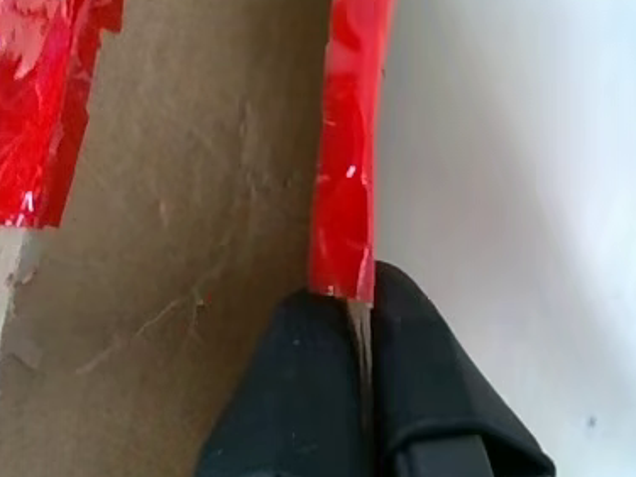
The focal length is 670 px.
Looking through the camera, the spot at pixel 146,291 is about 9 centimetres away.
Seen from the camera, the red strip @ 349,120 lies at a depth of 8 centimetres.
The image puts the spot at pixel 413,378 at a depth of 7 centimetres.
